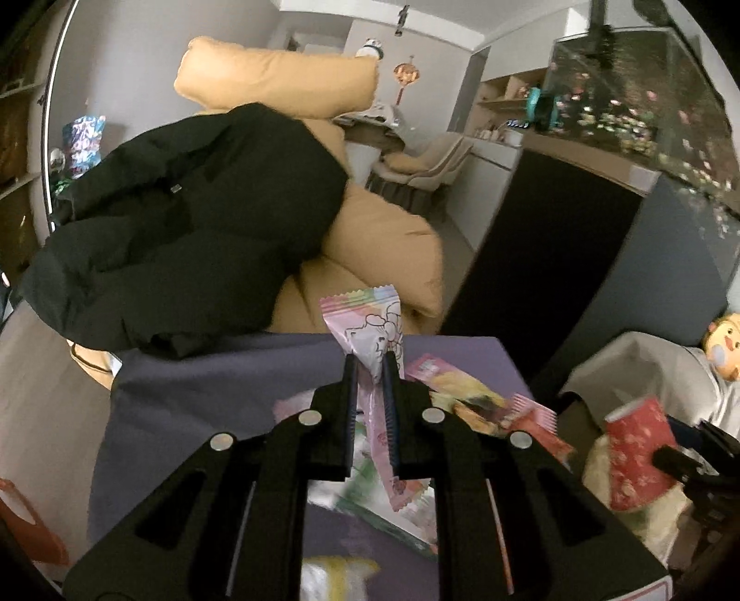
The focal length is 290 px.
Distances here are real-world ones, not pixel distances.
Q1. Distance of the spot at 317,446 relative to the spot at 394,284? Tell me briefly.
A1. Best guess: 0.425 m.

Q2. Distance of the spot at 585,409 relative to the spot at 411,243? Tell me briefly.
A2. Best guess: 0.521 m.

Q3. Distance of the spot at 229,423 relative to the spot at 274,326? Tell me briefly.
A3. Best guess: 0.171 m.

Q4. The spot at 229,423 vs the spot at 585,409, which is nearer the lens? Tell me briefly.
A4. The closer one is the spot at 229,423.

